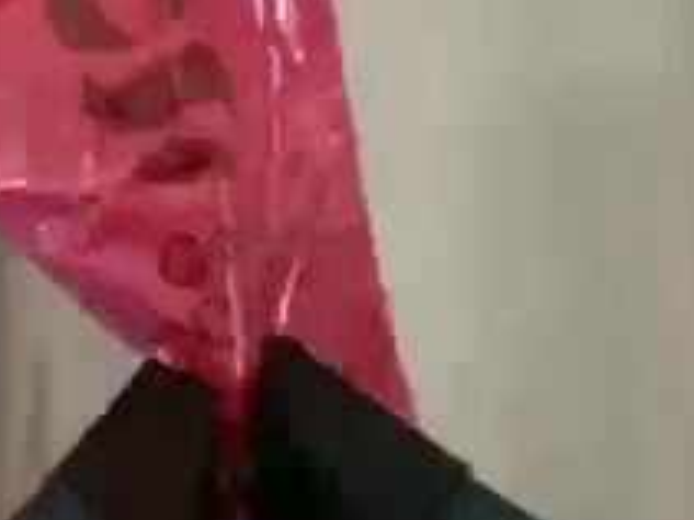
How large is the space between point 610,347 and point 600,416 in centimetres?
1.3

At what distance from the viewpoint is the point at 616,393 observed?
21.0cm

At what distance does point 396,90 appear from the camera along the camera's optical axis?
208 mm

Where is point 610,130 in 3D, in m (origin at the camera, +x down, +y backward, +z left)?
(-0.025, -0.220, -0.049)

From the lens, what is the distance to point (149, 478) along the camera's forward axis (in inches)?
2.90

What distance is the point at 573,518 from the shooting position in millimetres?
204

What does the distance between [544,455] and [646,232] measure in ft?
0.16

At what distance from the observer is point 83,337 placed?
0.18 metres

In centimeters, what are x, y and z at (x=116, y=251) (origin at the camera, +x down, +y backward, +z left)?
(-0.1, -9.4, 2.1)

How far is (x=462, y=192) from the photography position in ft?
0.68

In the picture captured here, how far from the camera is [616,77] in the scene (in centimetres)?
22.3

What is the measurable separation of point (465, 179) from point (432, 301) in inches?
0.96

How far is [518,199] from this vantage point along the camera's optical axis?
211mm

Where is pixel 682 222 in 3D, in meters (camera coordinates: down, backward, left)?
(-0.008, -0.221, -0.063)

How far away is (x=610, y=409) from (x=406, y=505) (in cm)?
14.3

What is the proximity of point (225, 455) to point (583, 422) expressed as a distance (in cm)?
12.6

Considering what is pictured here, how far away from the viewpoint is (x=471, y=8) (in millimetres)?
216
